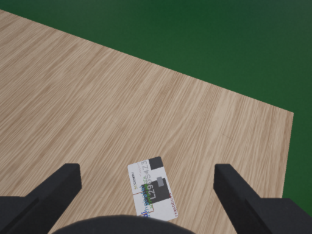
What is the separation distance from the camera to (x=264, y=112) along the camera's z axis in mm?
287

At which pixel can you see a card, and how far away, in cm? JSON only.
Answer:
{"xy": [152, 189], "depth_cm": 23.3}

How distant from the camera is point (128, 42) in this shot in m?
1.58

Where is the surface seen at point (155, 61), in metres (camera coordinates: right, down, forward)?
(-0.003, -0.502, 1.448)

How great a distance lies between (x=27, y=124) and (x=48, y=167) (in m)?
0.10

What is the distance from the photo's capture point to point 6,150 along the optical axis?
26.7cm

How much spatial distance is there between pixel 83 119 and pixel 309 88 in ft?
5.49

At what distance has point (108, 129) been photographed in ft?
0.92

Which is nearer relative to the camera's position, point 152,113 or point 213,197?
point 213,197

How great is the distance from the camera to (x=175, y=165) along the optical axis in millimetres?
249

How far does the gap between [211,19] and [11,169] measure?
2.01 metres

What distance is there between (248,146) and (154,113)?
16.3 cm

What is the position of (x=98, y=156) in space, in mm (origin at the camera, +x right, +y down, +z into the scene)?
(-91, 64, 258)

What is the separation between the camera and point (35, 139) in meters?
0.28

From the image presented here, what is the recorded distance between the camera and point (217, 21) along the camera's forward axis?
168.7 centimetres

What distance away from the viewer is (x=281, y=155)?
251 millimetres

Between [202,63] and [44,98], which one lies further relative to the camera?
[202,63]

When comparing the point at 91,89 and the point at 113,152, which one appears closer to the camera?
the point at 113,152
